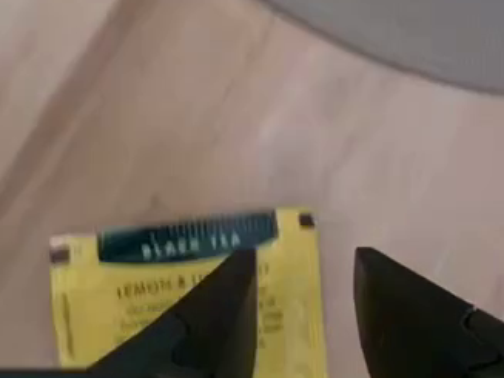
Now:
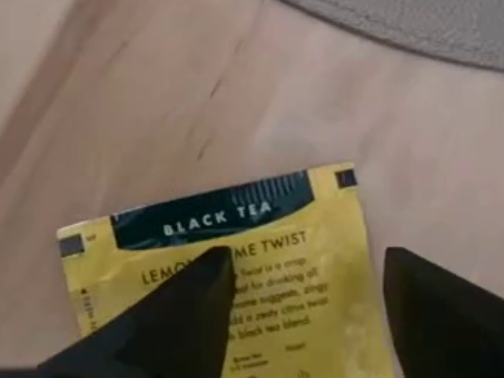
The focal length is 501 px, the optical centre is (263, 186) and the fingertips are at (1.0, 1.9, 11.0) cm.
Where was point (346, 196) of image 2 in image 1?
[306, 236]
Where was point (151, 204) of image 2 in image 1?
[134, 225]
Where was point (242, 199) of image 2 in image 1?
[215, 230]
